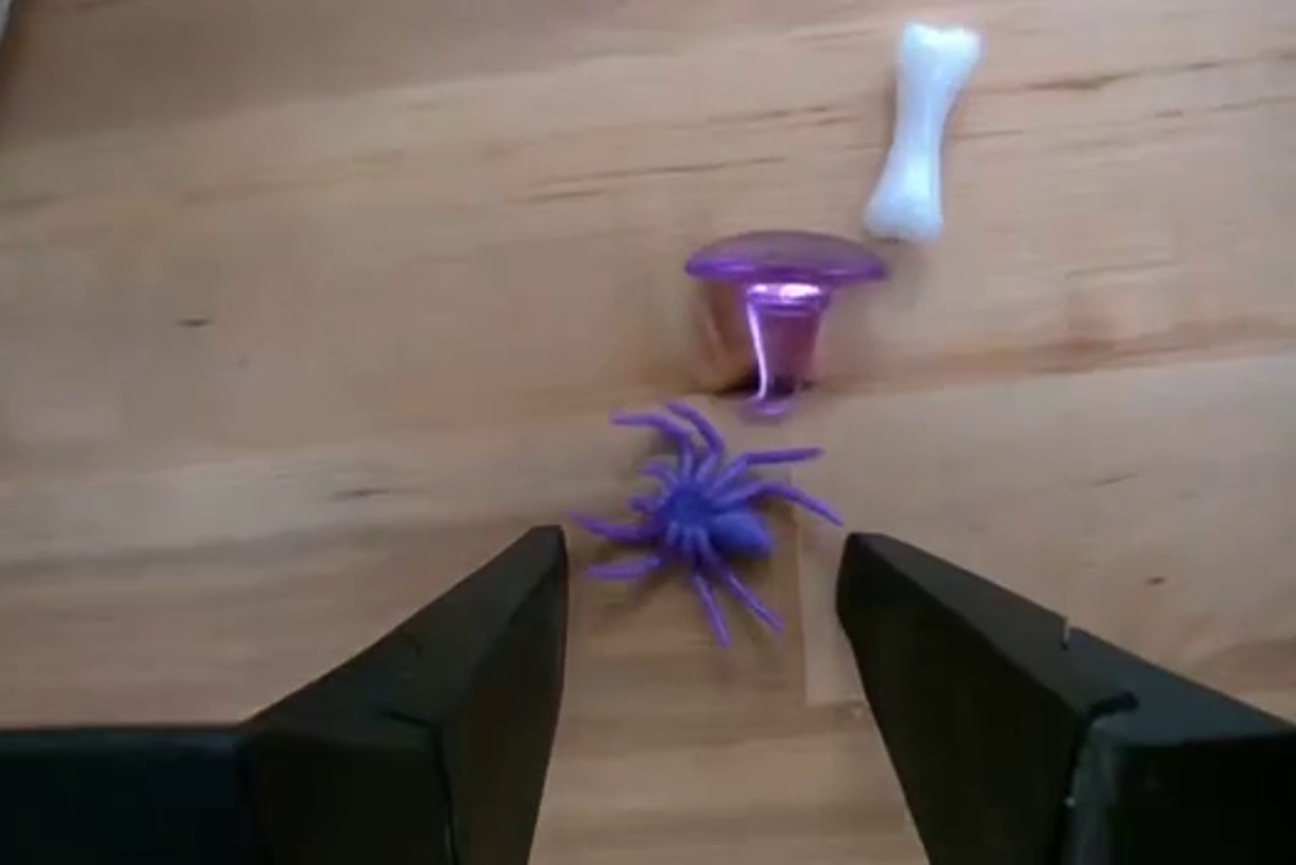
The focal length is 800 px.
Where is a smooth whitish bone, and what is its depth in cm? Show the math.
Location: (922, 129)
Endpoints: (896, 239), (944, 25)
Size in the image = √((944 − 896)² + (239 − 25)²) = 219 px
Actual size ≈ 2.5 cm
Depth = focal length × actual size ÷ size in the image = 800 × 2.5 ÷ 219 = 9.1 cm
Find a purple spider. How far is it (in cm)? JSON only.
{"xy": [698, 513], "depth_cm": 10.7}
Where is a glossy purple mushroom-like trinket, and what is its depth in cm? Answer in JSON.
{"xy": [777, 292], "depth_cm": 9.7}
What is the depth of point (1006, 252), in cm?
9.7
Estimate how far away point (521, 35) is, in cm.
10.0
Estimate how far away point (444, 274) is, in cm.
10.6
